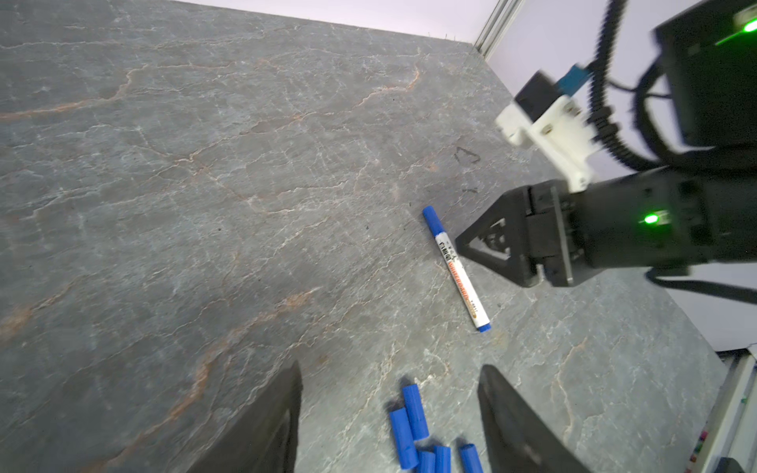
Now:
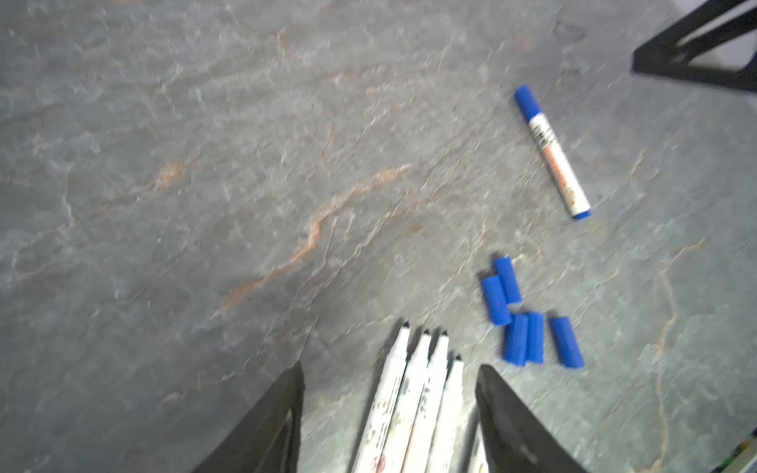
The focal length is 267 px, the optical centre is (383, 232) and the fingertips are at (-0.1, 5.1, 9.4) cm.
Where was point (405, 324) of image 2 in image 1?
out of view
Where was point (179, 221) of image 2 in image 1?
[15, 385]
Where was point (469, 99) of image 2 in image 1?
[382, 217]
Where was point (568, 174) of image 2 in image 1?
[469, 288]
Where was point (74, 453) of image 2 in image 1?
out of view
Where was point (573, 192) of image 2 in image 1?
[475, 305]
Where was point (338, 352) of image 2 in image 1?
out of view
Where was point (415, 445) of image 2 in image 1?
out of view
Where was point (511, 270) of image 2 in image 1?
[418, 399]
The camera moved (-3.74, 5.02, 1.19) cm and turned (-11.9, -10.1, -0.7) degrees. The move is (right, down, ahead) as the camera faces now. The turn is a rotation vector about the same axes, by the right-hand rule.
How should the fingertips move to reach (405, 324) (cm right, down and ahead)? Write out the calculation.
Match in image 1: out of view, so can't triangulate
Estimated depth ≈ 19.1 cm
Right of the camera ≈ 1.6 cm
Down from the camera ≈ 6.1 cm
From the fingertips = (right, down, depth) − fingertips = (1.6, 6.1, 19.1) − (-0.1, 5.1, 9.4) = (1.7, 1.0, 9.7) cm
Is that point where the fingertips would close? no
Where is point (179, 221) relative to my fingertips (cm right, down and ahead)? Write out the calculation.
Match in image 1: (15, 385)
Lens distortion: small, but non-square pixels can throw off triangulation
Estimated depth ≈ 18.9 cm
Right of the camera = (x − centre x) × depth / focal length = (179 − 383) × 18.9 / 267 = -14.4 cm
Down from the camera = (y − centre y) × depth / focal length = (221 − 232) × 18.9 / 267 = -0.8 cm
From the fingertips = (right, down, depth) − fingertips = (-14.4, -0.8, 18.9) − (-0.1, 5.1, 9.4) = (-14.3, -5.9, 9.5) cm
Is that point where the fingertips would close? no
